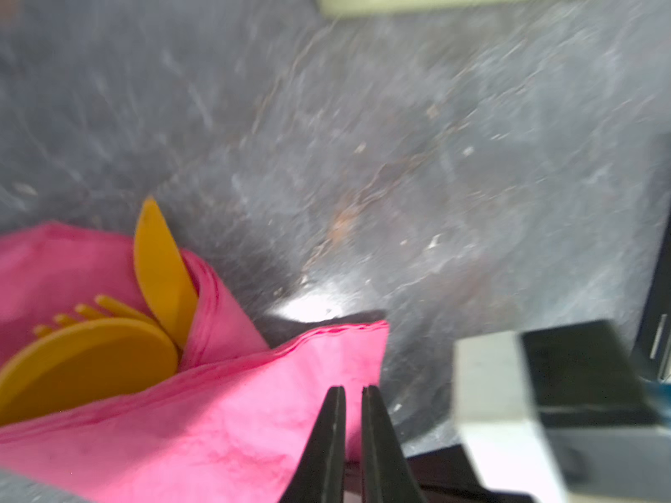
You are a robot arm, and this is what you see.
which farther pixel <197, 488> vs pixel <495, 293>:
pixel <495, 293>
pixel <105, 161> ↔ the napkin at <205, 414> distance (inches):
3.2
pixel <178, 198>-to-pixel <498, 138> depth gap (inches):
1.9
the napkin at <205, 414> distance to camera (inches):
3.9
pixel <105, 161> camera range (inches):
3.5
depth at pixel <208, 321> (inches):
3.8
